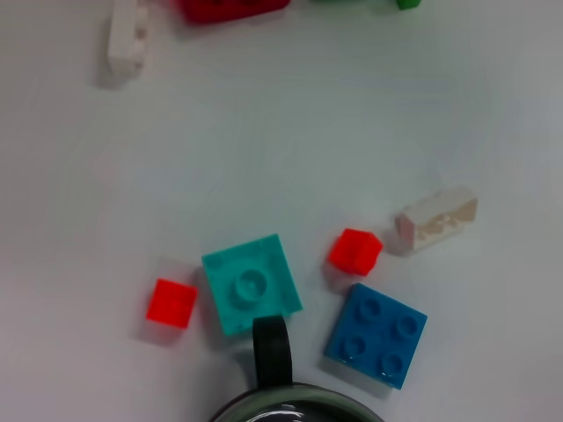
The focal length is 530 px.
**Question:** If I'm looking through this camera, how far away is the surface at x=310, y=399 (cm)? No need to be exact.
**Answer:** 18 cm.

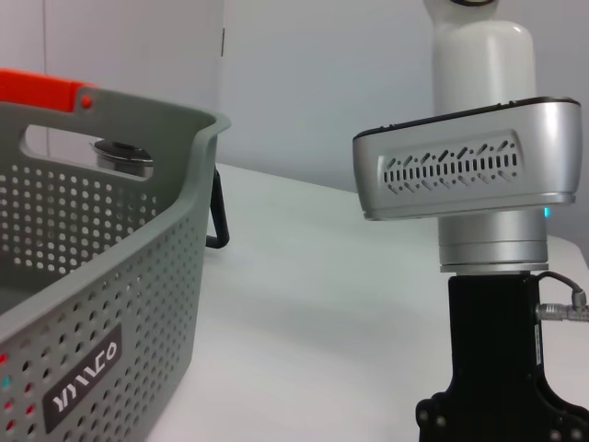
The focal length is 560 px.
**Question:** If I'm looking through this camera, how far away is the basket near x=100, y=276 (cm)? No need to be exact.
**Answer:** 23 cm.

